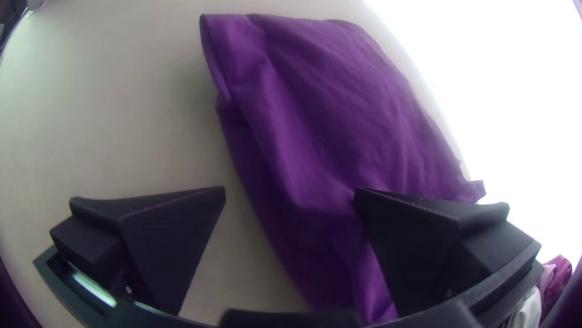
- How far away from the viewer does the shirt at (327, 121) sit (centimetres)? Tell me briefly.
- Roughly 11.8 cm.
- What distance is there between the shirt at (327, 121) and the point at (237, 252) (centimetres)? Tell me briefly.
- Best guess: 10.1 cm.
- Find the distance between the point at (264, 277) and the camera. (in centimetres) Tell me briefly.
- About 11.8 cm from the camera.
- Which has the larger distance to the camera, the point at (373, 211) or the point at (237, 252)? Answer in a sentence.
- The more distant is the point at (237, 252).
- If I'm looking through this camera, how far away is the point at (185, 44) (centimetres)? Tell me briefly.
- Somewhere near 15.8 cm.
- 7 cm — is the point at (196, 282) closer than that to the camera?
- no
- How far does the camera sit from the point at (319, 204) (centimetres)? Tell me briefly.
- 9.7 cm from the camera.
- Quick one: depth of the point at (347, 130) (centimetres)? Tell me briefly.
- Roughly 11.7 cm.
